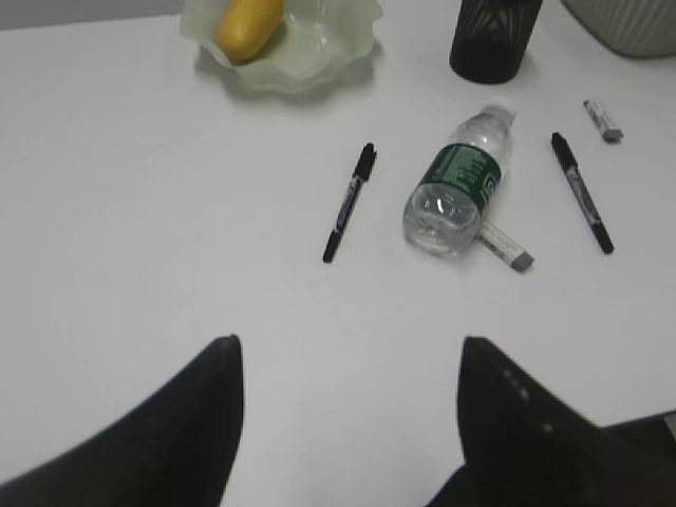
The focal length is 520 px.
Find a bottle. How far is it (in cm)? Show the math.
Position in the image: (447, 206)
Opposite edges: (434, 160), (495, 190)
Span in pixels = √((495 - 434)² + (190 - 160)²) = 68 px
Real span ≈ 5.4 cm
Depth = focal length × real span / span in pixels = 520 × 5.4 / 68 = 41.3 cm
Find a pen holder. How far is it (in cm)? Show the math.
Position in the image: (493, 29)
Opposite edges: (456, 30), (526, 45)
Span in pixels = √((526 - 456)² + (45 - 30)²) = 72 px
Real span ≈ 7.3 cm
Depth = focal length × real span / span in pixels = 520 × 7.3 / 72 = 52.7 cm
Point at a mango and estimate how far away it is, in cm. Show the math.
Position in the image: (249, 21)
Opposite edges: (217, 31), (274, 31)
Span in pixels = 274 - 217 = 57 px
Real span ≈ 6.2 cm
Depth = focal length × real span / span in pixels = 520 × 6.2 / 57 = 56.6 cm
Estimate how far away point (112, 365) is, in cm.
37.0
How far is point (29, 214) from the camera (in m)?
0.450
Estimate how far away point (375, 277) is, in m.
0.418
